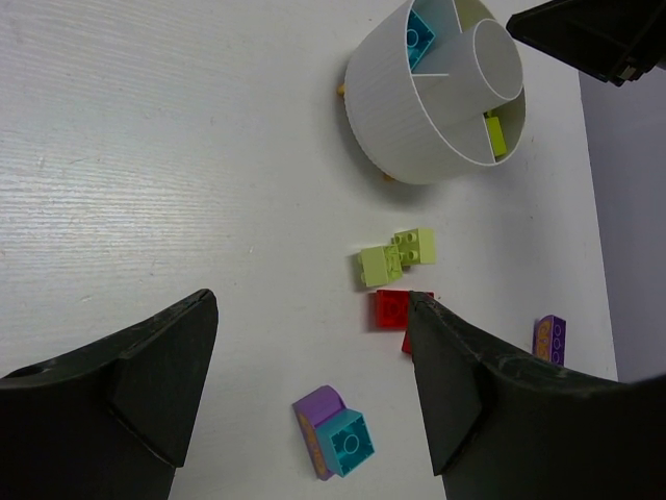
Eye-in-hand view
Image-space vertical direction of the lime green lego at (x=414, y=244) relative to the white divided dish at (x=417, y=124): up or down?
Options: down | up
down
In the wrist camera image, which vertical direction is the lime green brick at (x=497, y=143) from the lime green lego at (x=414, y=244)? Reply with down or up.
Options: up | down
up
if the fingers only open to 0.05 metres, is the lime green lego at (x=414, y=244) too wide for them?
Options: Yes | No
No
